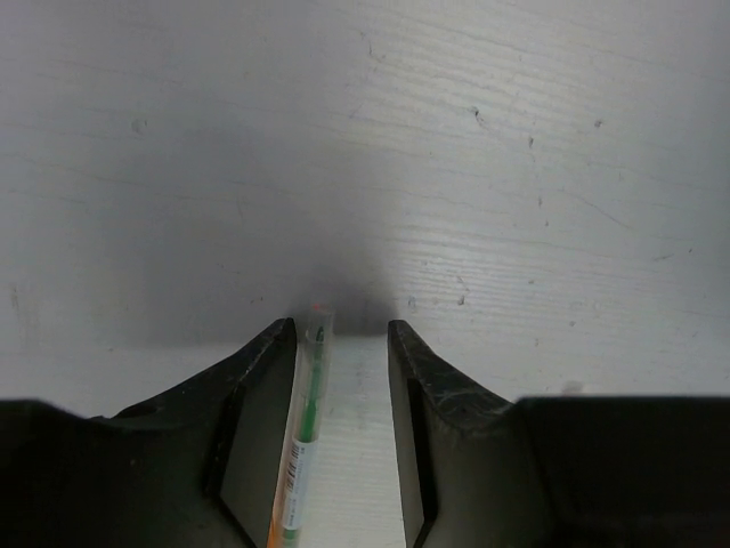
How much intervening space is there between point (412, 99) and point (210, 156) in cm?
5.9

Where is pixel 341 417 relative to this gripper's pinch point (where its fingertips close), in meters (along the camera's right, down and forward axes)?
(0.000, 0.036, 0.021)

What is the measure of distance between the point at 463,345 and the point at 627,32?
10.5 centimetres

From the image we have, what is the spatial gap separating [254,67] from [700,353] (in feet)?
0.618

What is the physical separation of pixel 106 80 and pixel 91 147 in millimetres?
19

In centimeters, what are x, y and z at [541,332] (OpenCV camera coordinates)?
(6.6, 2.0, 16.0)

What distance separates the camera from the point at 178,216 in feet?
0.434

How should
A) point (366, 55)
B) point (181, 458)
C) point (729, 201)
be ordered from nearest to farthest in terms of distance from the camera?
point (181, 458), point (366, 55), point (729, 201)

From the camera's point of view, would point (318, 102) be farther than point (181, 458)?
Yes

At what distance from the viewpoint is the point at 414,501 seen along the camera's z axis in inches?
3.13

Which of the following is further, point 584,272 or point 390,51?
point 584,272

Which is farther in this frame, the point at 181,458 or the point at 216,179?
the point at 216,179

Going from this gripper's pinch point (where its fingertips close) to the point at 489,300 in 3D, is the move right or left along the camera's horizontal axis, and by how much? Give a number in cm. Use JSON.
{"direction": "right", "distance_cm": 5.1}

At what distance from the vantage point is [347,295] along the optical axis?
14.8cm

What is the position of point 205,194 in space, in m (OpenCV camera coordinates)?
(-0.044, -0.024, 0.130)

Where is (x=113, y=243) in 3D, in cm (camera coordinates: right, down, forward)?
(-7.3, -1.0, 13.4)

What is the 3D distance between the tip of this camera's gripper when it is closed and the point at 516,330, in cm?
6.3

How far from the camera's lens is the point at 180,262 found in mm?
138

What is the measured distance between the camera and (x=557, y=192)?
138mm

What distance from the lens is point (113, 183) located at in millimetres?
127

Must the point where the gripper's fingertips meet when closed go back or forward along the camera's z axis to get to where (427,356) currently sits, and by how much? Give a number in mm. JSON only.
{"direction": "back", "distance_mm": 44}

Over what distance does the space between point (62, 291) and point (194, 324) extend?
0.136ft

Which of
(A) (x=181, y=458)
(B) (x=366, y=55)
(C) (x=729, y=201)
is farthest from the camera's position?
(C) (x=729, y=201)

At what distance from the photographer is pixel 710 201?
0.470 feet

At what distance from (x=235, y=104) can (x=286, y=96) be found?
1.4 cm

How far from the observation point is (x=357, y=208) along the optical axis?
0.135 m

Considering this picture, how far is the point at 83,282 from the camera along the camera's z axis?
0.139 metres
